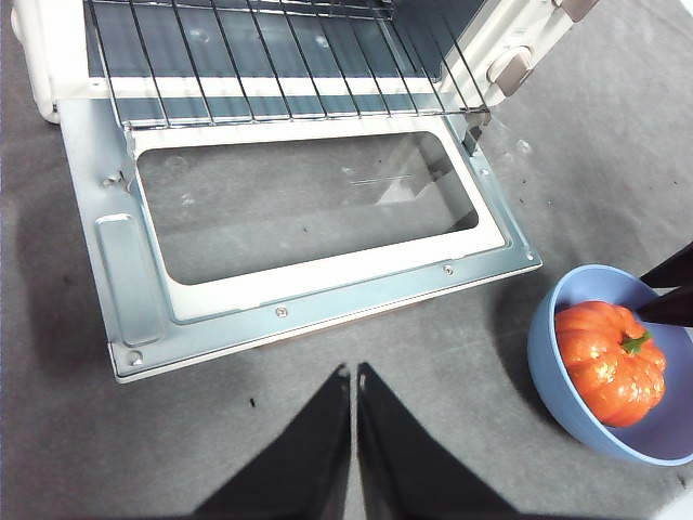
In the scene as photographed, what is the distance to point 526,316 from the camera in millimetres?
387

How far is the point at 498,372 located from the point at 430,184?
16.2 cm

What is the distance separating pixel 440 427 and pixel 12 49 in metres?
0.374

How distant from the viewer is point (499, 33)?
1.198 ft

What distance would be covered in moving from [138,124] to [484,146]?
307 millimetres

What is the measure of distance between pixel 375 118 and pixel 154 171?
161mm

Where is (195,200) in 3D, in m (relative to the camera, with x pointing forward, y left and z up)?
(0.323, 0.105, 0.039)

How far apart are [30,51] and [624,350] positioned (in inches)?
15.12

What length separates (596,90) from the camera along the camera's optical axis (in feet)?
1.961

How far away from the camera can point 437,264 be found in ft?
1.080

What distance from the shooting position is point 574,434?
0.320 m

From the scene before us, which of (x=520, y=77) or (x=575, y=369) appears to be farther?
(x=520, y=77)

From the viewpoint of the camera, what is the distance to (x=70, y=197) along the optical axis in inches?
11.50

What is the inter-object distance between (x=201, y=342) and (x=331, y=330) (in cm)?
9.4

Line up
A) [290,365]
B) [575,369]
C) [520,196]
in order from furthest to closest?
[520,196], [575,369], [290,365]

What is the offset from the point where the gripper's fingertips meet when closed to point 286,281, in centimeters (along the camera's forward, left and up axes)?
(15.9, 4.1, 1.8)

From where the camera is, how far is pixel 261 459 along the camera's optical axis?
3.18 inches

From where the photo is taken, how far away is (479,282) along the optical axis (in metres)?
0.337

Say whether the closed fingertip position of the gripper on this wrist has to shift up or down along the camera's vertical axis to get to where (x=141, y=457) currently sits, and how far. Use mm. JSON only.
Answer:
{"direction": "down", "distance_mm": 68}

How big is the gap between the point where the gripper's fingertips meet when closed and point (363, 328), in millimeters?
204

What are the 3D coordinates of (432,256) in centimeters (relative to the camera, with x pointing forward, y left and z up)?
(33.2, -5.2, 0.3)

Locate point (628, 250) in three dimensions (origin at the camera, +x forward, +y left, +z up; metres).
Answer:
(0.475, -0.262, 0.010)

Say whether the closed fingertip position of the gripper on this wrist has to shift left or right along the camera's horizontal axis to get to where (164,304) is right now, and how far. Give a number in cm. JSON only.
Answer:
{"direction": "left", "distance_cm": 9.7}

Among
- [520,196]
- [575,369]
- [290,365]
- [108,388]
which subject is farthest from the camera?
[520,196]

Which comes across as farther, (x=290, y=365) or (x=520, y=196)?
(x=520, y=196)

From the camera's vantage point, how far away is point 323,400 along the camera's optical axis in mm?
100

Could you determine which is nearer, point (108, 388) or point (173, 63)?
point (108, 388)
